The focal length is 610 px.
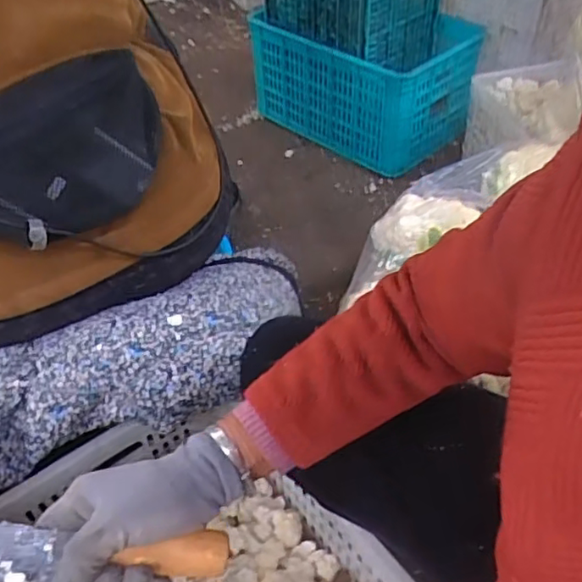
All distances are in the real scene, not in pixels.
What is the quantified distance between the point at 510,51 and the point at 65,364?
136.0 cm

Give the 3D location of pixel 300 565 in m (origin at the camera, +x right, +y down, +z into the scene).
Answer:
(0.011, 0.325, 0.721)

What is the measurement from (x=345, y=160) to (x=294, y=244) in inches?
15.92

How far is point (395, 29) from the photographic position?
1416 millimetres

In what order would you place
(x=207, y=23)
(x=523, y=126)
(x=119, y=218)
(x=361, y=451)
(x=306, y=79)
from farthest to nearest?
(x=207, y=23) > (x=306, y=79) > (x=523, y=126) > (x=119, y=218) > (x=361, y=451)

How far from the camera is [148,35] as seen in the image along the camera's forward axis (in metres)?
0.750

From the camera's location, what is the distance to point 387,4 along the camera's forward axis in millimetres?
1344

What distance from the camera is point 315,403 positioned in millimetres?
425

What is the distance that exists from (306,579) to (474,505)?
31.7cm

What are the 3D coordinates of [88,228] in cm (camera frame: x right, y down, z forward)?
(-20.3, -6.3, 61.4)

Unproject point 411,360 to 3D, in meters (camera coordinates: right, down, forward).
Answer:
(0.083, 0.048, 0.420)

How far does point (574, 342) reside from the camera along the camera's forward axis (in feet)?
0.654

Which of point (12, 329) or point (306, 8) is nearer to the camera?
point (12, 329)

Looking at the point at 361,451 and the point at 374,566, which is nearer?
the point at 361,451

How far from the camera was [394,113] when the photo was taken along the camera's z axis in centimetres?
140.5

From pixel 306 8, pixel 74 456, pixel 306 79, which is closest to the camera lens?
pixel 74 456

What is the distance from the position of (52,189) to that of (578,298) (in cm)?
50.1

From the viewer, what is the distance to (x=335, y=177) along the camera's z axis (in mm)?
1543

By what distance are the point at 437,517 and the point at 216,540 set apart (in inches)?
7.20

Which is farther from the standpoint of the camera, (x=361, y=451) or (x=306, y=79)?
(x=306, y=79)

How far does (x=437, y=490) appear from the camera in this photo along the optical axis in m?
0.489

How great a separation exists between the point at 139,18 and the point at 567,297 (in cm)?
66.4

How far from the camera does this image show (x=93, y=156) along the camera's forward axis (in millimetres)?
587
